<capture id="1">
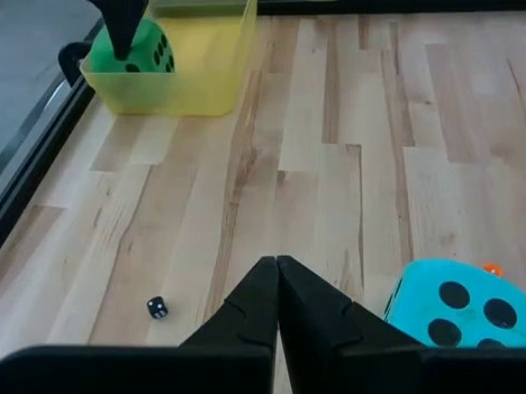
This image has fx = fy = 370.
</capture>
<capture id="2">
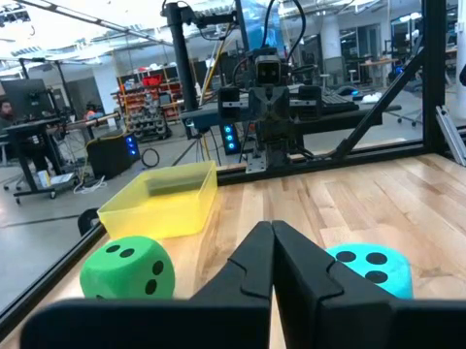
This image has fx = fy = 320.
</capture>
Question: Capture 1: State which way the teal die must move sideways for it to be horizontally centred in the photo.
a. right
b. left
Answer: b.

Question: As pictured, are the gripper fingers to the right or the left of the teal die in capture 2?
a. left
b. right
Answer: a.

